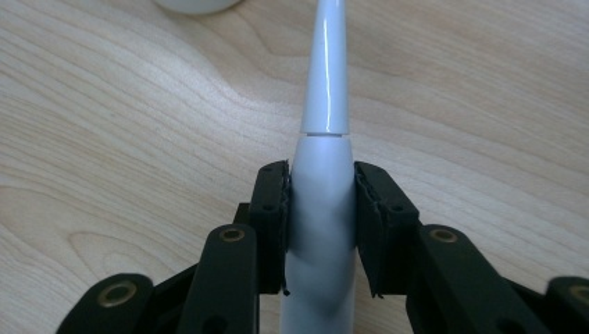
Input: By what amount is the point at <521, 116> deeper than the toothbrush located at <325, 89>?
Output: 4.5 cm
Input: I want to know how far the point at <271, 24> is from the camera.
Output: 14.3 cm
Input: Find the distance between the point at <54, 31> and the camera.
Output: 14.9 cm
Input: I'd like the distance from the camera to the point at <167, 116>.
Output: 14.1 cm
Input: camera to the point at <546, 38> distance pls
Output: 13.5 cm
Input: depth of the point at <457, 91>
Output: 13.5 cm
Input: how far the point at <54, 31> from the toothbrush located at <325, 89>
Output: 15.0 cm
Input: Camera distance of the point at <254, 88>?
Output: 14.0 cm
